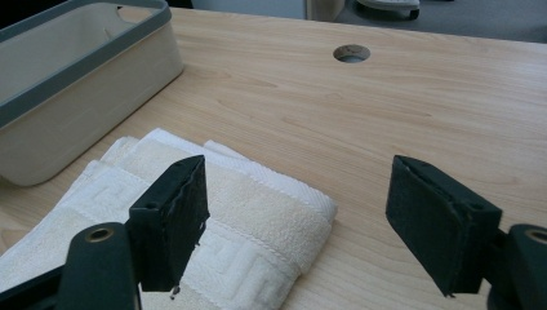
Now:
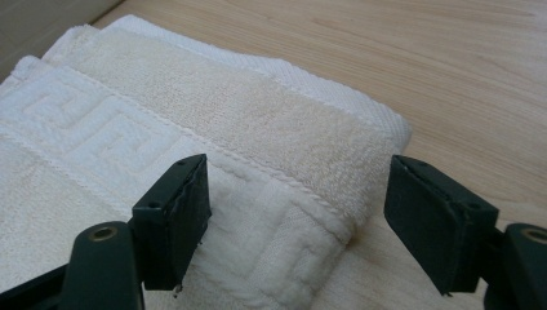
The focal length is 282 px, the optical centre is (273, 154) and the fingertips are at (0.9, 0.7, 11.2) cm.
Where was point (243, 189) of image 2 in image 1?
[230, 246]
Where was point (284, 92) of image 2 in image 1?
[255, 185]
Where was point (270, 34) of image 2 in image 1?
[252, 130]
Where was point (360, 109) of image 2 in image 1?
[302, 194]
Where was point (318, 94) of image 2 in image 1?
[276, 185]
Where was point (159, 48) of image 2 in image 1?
[178, 154]
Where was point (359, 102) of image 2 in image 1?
[301, 189]
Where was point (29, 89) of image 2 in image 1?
[96, 183]
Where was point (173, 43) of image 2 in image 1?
[187, 150]
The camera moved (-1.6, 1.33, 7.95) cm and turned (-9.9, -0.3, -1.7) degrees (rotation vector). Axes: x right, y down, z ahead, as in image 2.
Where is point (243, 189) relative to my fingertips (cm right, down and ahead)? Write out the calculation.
Same point in image 1: (230, 246)
Lens distortion: small
Corrected for the turn = (230, 246) rotated by (9.9, 0.3, 1.7) degrees = (231, 193)
Disparity in x = 231 - 243 = -12 px
Pixels from centre = 231 - 273 = -42 px
Depth = (focal length * move right - pixels from centre * move ahead) / disparity = (282 * (-1.6) - (-42) * 7.95) / (-12) = (-451.2 - (-333.9)) / (-12) = -117.3 / (-12) = 9.8 cm
Right of the camera = (x - centre x) * depth / focal length = (243 - 273) * 9.8 / 282 = -1.0 cm
Down from the camera = (y - centre y) * depth / focal length = (189 - 154) * 9.8 / 282 = 1.2 cm
Offset = (right, down, depth) - fingertips = (-1.0, 1.2, 9.8) - (0.9, 0.7, 11.2) = (-1.9, 0.5, -1.4) cm
Would the fingertips close on that exact spot? yes
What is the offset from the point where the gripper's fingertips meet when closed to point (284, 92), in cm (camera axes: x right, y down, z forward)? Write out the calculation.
Same point in image 1: (255, 185)
Lens distortion: small
Corrected for the turn = (255, 185) rotated by (9.9, 0.3, 1.7) degrees = (256, 136)
Disparity in y = 136 - 92 = 44 px
Pixels from centre = 136 - 154 = -18 px
Depth = (focal length * move down - pixels from centre * move ahead) / disparity = (282 * 1.33 - (-18) * 7.95) / 44 = (375.06 - (-143.1)) / 44 = 518.16 / 44 = 11.8 cm
Right of the camera = (x - centre x) * depth / focal length = (284 - 273) * 11.8 / 282 = 0.5 cm
Down from the camera = (y - centre y) * depth / focal length = (92 - 154) * 11.8 / 282 = -2.6 cm
Offset = (right, down, depth) - fingertips = (0.5, -2.6, 11.8) - (0.9, 0.7, 11.2) = (-0.4, -3.3, 0.6) cm
Would the fingertips close on that exact spot? no
